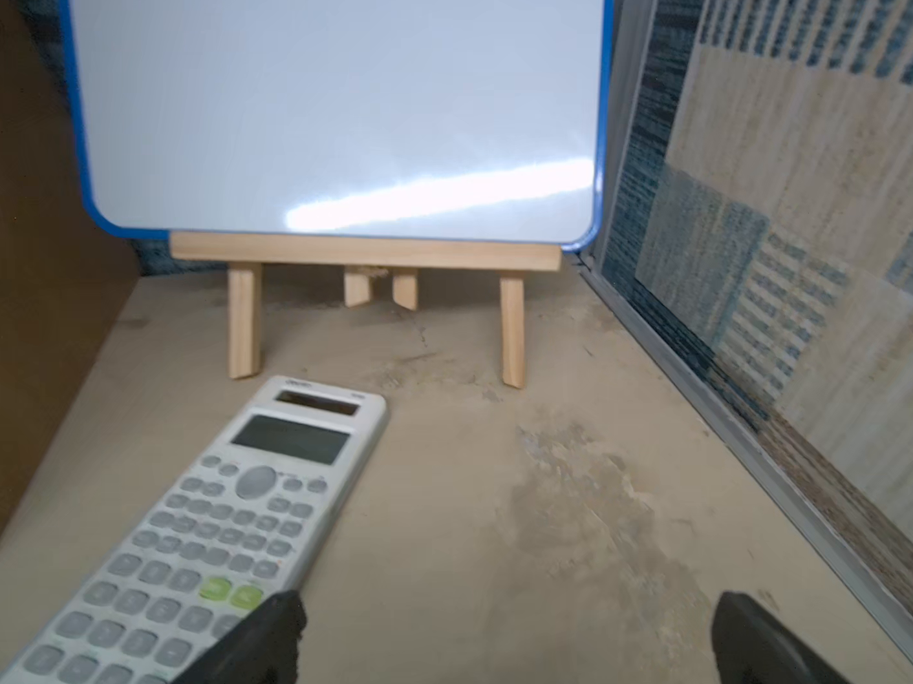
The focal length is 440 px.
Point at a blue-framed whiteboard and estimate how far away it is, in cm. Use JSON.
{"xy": [337, 112], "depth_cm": 24.7}
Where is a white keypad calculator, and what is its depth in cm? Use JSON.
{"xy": [196, 547], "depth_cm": 19.2}
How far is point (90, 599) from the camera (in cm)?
17.4
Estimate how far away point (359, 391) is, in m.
0.273
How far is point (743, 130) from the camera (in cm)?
31.9
